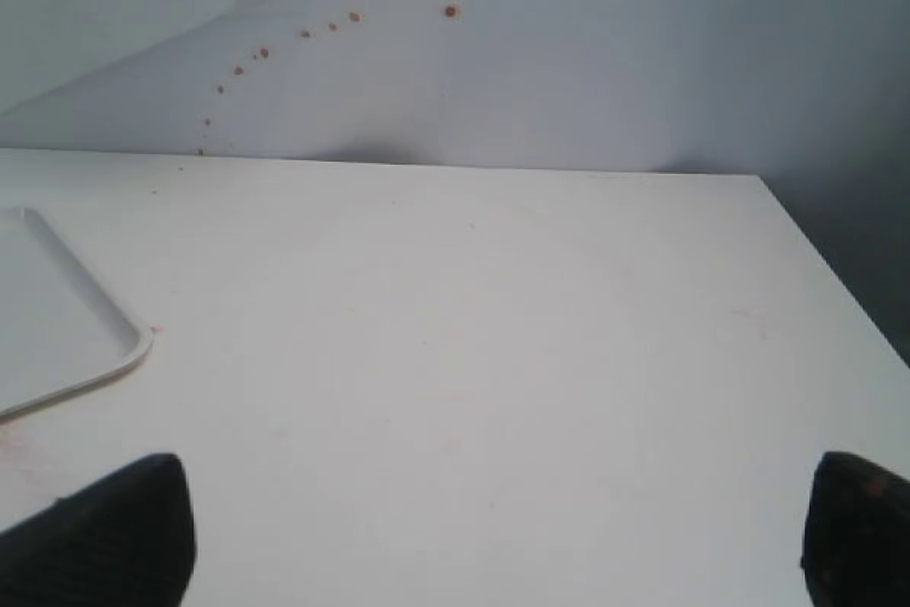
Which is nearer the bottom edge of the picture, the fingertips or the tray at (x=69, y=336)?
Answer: the fingertips
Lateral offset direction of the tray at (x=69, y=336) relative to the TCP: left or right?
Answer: left
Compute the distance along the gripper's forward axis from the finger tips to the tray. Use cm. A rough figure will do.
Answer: 32
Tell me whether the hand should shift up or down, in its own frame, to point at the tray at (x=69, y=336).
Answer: down
